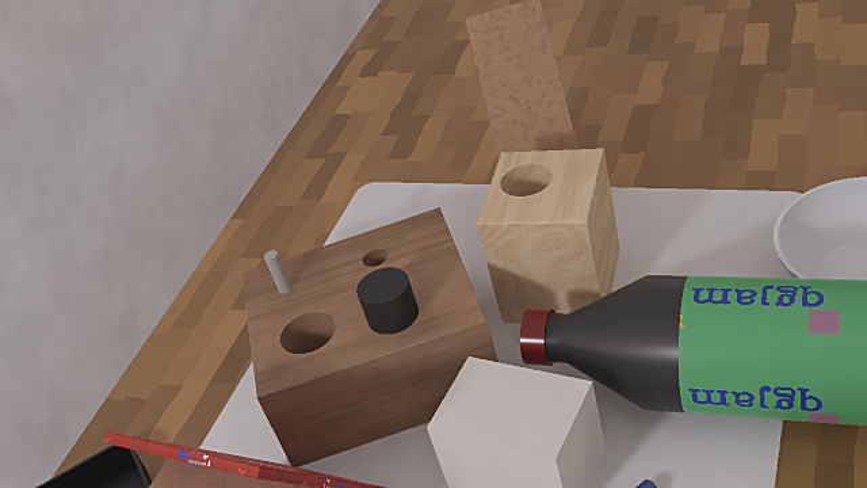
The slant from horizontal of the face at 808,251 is 47°.
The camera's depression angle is 38°.
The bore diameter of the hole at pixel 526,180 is 1.2 in.
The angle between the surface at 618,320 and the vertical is 55°.
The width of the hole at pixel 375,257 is 0.6 in.
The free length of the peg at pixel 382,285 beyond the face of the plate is 0.9 in.
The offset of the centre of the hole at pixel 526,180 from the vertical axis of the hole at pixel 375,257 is 3.8 in.
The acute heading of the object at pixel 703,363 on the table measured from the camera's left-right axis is 17°.
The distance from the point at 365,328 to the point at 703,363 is 6.9 in.
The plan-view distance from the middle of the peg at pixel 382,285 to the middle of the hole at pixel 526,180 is 4.3 in.
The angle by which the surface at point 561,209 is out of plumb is 90°.
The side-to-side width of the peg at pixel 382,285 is 1.1 in.
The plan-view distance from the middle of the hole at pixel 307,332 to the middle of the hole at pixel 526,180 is 5.9 in.
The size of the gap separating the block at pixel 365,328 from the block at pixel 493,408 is 0.5 in.
